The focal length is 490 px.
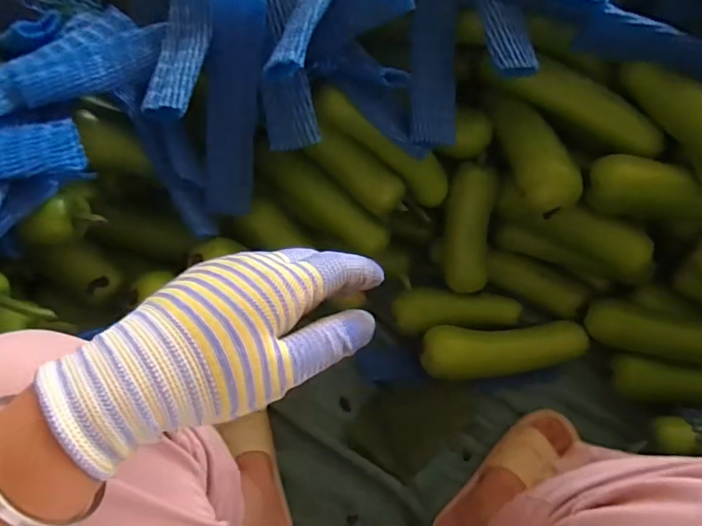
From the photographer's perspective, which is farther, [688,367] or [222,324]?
[688,367]

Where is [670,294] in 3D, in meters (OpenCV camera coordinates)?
(0.436, 0.042, 0.672)

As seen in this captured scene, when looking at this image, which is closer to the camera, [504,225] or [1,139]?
[1,139]

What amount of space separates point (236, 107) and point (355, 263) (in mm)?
338

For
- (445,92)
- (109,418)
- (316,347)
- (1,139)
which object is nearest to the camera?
(109,418)

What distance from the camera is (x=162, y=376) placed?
0.650 ft

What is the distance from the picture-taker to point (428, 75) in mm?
540

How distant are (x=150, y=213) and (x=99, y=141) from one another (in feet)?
0.570

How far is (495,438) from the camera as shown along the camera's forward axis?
0.674 metres

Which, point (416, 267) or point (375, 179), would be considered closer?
point (375, 179)

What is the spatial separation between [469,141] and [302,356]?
19.50 inches

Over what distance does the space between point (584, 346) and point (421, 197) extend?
1.002 ft

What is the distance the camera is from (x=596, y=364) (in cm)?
68.3

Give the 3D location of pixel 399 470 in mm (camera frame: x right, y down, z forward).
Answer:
(66, 282, 669)

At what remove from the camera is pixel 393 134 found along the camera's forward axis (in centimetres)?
55.8

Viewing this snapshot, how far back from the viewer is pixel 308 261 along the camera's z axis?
0.249 meters

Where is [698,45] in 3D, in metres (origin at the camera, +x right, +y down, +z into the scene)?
(0.386, -0.243, 0.545)

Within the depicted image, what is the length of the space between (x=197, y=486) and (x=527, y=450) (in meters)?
0.425

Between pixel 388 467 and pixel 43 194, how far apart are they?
53.0cm

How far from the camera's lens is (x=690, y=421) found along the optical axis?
587mm

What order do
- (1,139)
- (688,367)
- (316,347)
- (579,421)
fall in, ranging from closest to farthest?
(316,347), (1,139), (688,367), (579,421)

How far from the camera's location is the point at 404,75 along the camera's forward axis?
0.524 meters

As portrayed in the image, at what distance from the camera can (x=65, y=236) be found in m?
0.500
